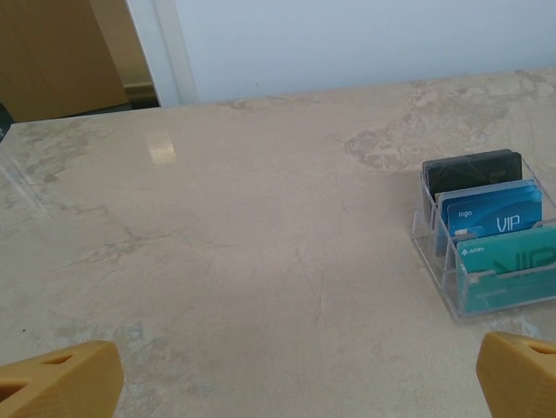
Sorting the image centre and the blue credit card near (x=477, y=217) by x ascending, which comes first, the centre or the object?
the centre
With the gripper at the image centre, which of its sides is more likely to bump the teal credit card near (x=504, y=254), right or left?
right
